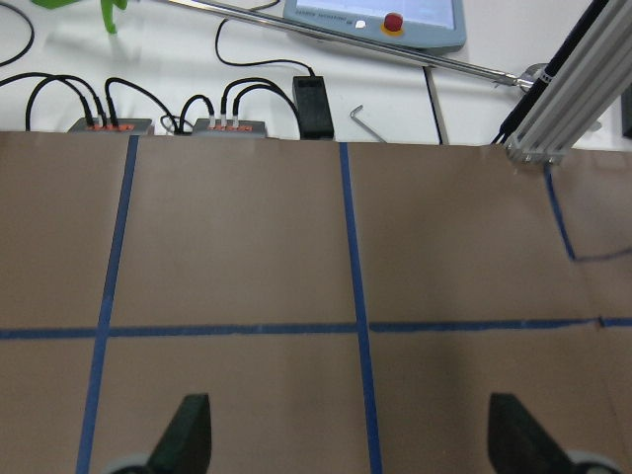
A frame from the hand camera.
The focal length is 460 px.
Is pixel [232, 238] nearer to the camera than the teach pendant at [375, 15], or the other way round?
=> pixel [232, 238]
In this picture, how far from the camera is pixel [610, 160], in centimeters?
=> about 58.5 cm
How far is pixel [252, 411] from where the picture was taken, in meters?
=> about 0.398 m
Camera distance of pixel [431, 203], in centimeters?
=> about 52.0 cm
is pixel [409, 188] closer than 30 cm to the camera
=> nope
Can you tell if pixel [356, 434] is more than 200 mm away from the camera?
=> yep
